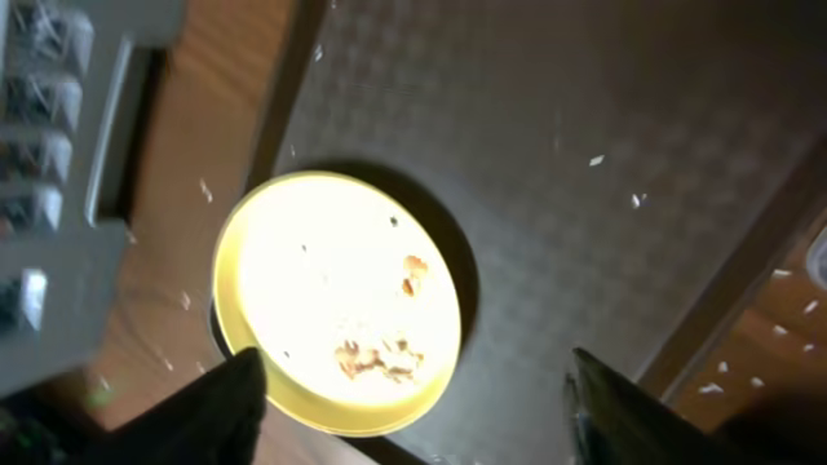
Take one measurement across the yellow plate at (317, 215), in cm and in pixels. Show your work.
Physical span ≈ 18.9 cm
Edge pixels: (253, 193), (423, 414)
Apparent span = √((423 − 253)² + (414 − 193)²) = 279 px
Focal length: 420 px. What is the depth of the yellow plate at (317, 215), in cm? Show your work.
Distance from the camera = focal length × physical span / apparent span = 420 × 18.9 / 279 = 28.5 cm
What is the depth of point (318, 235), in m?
0.29
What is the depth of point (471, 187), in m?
0.26
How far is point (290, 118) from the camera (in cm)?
28.8
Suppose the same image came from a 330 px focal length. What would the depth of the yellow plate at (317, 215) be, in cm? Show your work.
Distance from the camera = focal length × physical span / apparent span = 330 × 18.9 / 279 = 22.4 cm
